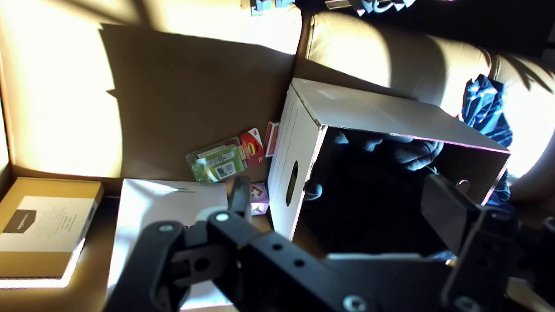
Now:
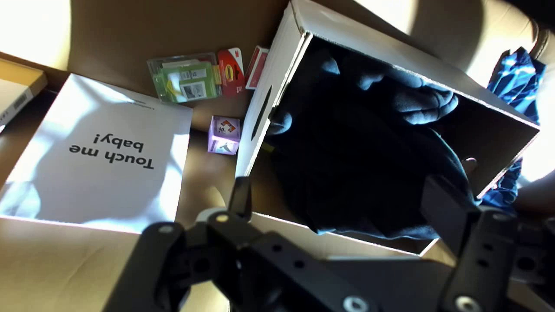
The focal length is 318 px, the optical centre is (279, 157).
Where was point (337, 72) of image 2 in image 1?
[346, 142]
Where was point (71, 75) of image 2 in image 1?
[124, 180]
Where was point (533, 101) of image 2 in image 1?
[501, 114]
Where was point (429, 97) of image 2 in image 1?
[421, 147]
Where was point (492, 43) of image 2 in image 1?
[455, 75]
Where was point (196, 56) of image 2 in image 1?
[223, 142]
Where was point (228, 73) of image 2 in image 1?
[250, 149]
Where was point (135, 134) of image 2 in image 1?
[185, 216]
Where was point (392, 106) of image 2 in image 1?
[395, 160]
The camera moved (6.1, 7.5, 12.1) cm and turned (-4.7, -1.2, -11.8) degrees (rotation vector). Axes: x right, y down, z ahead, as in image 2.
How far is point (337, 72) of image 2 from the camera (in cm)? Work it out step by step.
In image 1: (346, 142)
Lens distortion: small
With the camera's turn undone = (346, 142) rotated by (4.7, 1.2, 11.8) degrees = (358, 131)
Disparity in y = 131 - 72 = 59 px
Pixels from centre = 131 - 157 = -26 px
Depth = (focal length · move down - pixels from centre · move ahead) / disparity = (318 · 7.5 - (-26) · 12.1) / 59 = (2385 - (-314.6)) / 59 = 2699.6 / 59 = 45.8 cm
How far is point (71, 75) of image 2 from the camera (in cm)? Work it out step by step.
In image 1: (124, 180)
Lens distortion: small
With the camera's turn undone = (124, 180) rotated by (4.7, 1.2, 11.8) degrees = (133, 123)
Disparity in x = 133 - 71 = 62 px
Pixels from centre = 133 - 279 = -146 px
Depth = (focal length · move right - pixels from centre · move ahead) / disparity = (318 · 6.1 - (-146) · 12.1) / 62 = (1939.8 - (-1766.6)) / 62 = 3706.4 / 62 = 59.8 cm
